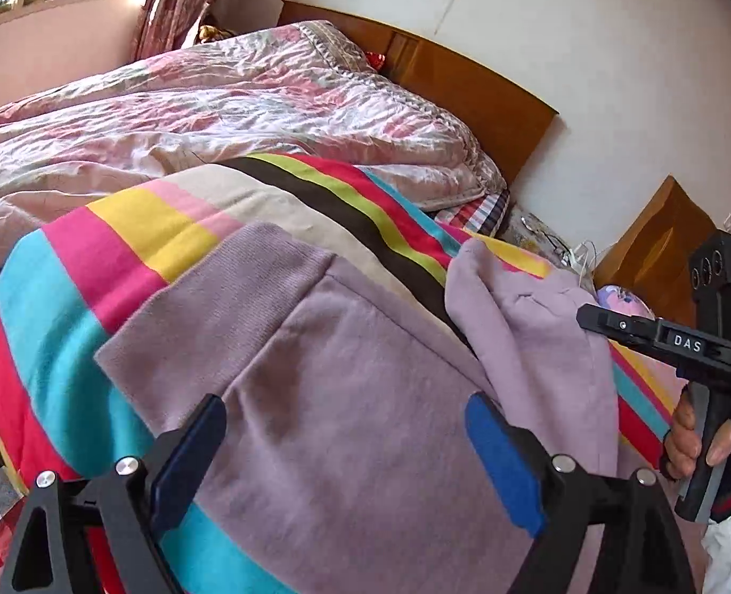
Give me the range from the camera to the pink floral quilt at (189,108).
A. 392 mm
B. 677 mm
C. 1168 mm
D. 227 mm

B.

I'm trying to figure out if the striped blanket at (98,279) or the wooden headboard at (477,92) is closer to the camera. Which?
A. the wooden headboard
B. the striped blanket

B.

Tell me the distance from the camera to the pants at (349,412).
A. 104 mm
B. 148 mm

B.

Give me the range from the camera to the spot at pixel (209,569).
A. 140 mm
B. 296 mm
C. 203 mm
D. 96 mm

D.

